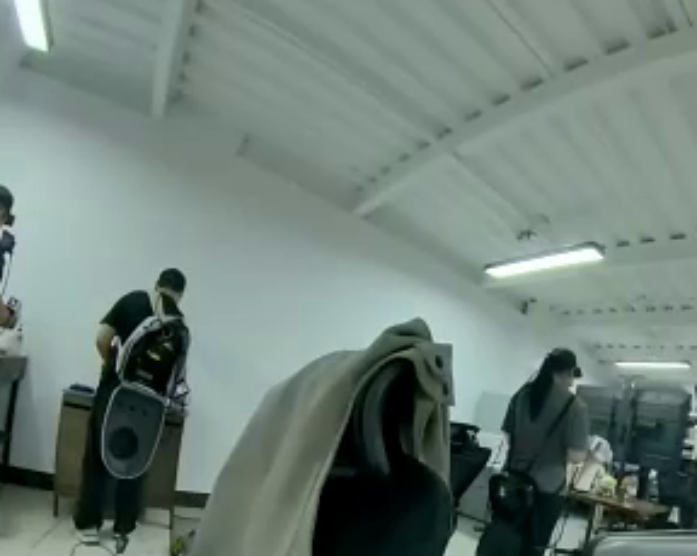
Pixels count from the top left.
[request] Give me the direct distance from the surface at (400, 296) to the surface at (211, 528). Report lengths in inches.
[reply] 123.0 in.
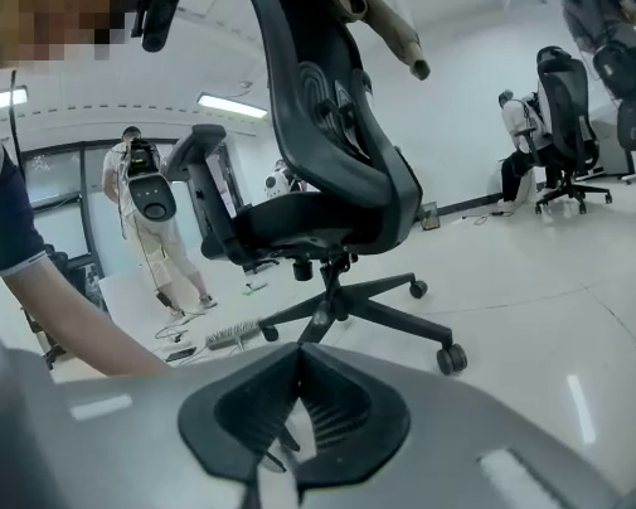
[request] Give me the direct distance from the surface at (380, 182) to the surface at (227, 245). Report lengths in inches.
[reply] 11.7 in.
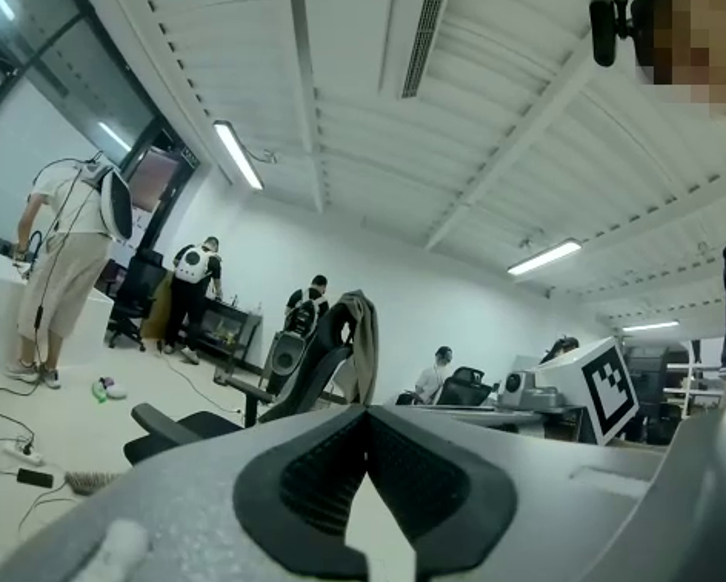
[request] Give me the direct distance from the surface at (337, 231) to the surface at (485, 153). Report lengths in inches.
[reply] 91.0 in.
